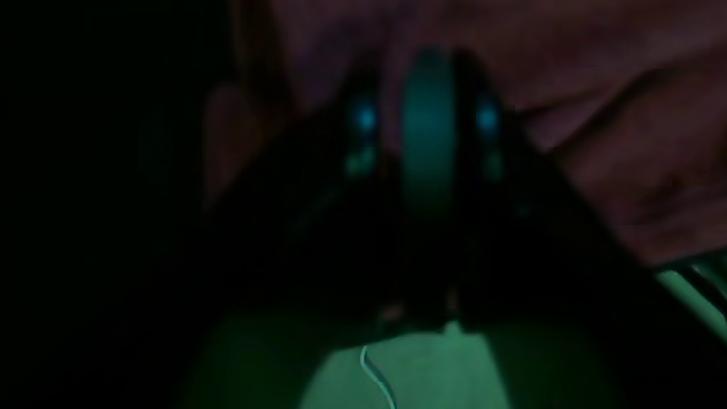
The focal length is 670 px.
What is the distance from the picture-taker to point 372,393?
118.5 centimetres

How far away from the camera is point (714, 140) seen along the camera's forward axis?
0.174 m

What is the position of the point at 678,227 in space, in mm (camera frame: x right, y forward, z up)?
(88, 182, -6)

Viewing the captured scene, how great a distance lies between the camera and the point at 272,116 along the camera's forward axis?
6.31 inches

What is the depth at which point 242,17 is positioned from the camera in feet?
0.497

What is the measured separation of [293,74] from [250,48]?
0.011 meters

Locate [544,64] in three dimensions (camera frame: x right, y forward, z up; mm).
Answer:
(44, 156, 34)

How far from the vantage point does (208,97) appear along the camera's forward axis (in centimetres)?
16.0

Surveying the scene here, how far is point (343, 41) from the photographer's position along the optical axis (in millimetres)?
154

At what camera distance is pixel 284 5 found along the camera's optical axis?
0.151 meters

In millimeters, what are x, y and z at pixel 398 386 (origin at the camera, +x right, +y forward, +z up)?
(63, 1185, -307)

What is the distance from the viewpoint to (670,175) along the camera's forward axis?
17.7 centimetres

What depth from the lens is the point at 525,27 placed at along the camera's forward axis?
0.497 feet
